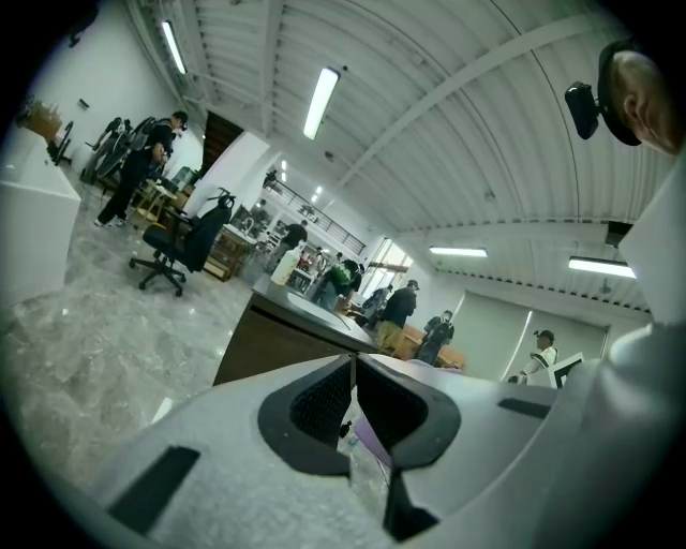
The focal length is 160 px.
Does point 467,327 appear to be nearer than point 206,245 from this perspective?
No

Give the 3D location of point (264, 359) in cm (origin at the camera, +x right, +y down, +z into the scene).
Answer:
(-41.2, 40.7, 68.1)

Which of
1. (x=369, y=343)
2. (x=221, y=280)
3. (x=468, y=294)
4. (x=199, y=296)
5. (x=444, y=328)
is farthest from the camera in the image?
(x=468, y=294)

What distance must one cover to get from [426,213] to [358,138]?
1737 millimetres

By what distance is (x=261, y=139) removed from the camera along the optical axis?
2.584 metres

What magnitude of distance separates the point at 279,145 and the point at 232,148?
102.1 cm

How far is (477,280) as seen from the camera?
3566 millimetres

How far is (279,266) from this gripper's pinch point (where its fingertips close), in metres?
0.975

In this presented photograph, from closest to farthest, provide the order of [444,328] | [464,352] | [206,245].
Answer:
1. [206,245]
2. [444,328]
3. [464,352]

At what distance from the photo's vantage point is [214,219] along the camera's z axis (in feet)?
3.976

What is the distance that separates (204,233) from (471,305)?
17.009ft

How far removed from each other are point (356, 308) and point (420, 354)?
1622 millimetres

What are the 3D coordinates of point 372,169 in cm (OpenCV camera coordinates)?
(38.4, -178.8, 245.4)

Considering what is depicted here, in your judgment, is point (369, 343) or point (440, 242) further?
point (440, 242)

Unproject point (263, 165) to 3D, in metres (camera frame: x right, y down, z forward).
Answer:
(-1.670, -2.125, 2.571)

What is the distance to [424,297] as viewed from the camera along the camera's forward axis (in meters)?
4.747

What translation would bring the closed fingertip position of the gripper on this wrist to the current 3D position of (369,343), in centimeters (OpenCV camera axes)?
(10.6, 34.6, 79.7)

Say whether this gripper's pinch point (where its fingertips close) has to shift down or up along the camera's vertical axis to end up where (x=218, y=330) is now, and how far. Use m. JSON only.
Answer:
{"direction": "down", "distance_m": 0.453}

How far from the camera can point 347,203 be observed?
11.144 feet

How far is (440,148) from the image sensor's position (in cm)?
145.0

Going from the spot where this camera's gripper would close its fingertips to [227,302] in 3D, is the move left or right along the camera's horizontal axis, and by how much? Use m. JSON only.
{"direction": "left", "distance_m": 1.552}

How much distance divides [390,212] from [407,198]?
768 millimetres

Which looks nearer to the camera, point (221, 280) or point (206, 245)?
point (206, 245)

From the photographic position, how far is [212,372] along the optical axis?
79.7 cm

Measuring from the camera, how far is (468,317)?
3487 millimetres

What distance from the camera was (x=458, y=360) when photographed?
9.612ft

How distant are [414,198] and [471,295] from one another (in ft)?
9.845
